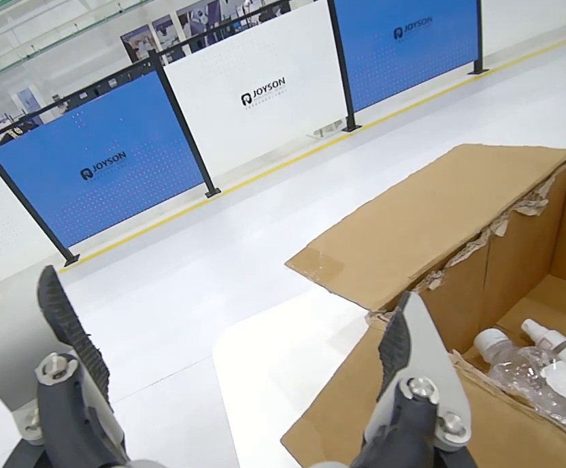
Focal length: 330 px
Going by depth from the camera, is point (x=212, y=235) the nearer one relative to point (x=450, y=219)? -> No.
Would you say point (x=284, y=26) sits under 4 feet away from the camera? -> No.
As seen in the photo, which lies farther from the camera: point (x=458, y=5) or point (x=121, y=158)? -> point (x=458, y=5)
